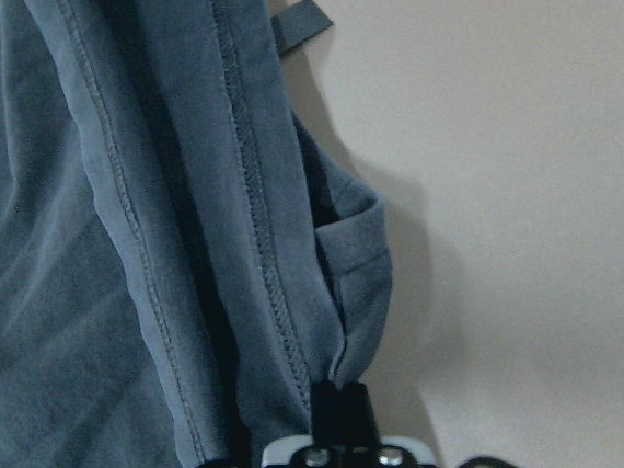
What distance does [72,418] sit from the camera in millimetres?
190

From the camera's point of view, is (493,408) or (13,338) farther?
(13,338)

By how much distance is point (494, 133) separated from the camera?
0.182 metres

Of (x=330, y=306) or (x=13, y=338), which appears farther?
(x=13, y=338)

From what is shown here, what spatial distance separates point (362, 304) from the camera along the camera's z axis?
0.168m

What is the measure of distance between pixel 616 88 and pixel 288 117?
0.367ft

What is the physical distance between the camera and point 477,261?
0.179m

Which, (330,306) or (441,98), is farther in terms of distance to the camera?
(441,98)

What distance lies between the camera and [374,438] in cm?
12.2

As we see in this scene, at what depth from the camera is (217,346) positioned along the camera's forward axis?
0.591 feet

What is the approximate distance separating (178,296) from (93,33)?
0.347ft

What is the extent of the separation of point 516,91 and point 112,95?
0.147 metres

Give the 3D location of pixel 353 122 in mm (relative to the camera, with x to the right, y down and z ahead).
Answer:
(16, -43, 196)

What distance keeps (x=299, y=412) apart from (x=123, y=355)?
2.89 inches

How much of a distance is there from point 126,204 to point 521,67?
15.0 centimetres

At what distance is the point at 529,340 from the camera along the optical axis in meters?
0.172

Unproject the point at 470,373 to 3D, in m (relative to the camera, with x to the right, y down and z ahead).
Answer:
(0.054, 0.048, 0.176)

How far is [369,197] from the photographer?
17.7 cm

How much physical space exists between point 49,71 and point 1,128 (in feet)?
0.115

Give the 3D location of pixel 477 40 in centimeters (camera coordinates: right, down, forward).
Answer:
(6.1, -7.1, 18.7)

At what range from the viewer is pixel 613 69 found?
17.3 centimetres
